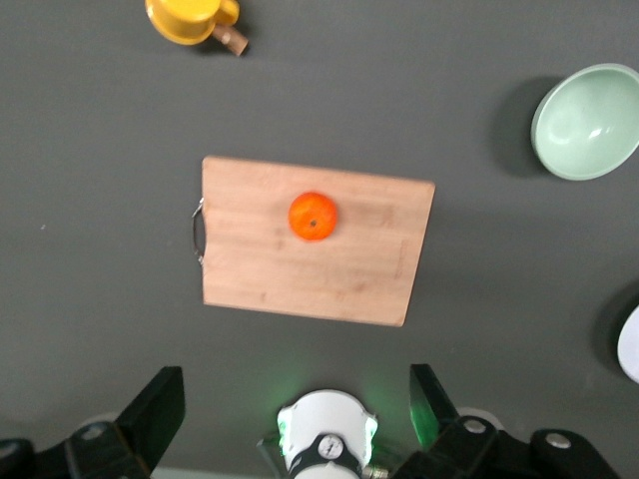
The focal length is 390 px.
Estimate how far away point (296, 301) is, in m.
0.63
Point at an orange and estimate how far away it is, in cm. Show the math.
Position in the image: (314, 210)
Edge pixels: (289, 216), (336, 216)
Size in pixels = 336 - 289 = 47 px
Real size ≈ 6.5 cm
Distance = focal length · real size / size in pixels = 390 · 6.5 / 47 = 53.9 cm
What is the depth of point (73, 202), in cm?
58.3
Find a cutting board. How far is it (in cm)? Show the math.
Position in the image: (353, 274)
Edge pixels: (205, 230), (419, 254)
Size in pixels = √((419 - 205)² + (254 - 230)²) = 215 px
Real size ≈ 32.7 cm
Distance = focal length · real size / size in pixels = 390 · 32.7 / 215 = 59.3 cm
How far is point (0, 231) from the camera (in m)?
0.60
